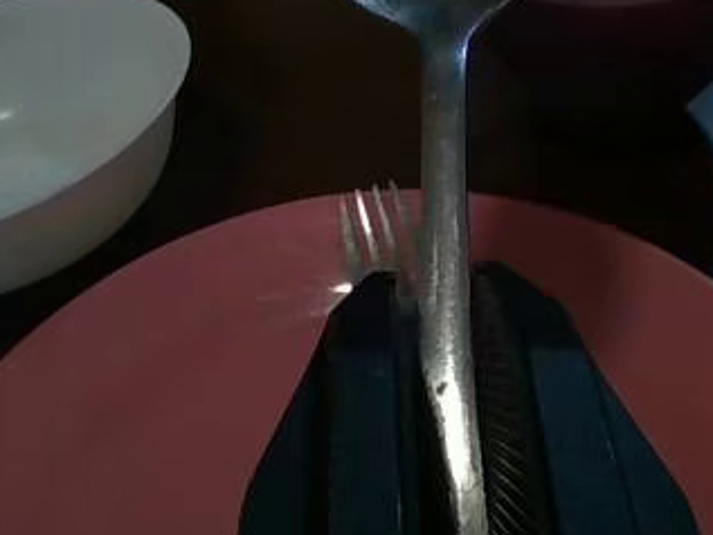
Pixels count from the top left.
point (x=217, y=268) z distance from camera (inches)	9.5
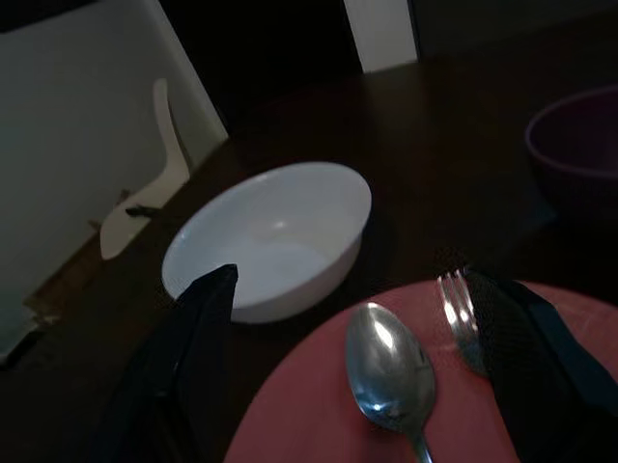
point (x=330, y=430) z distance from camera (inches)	6.7
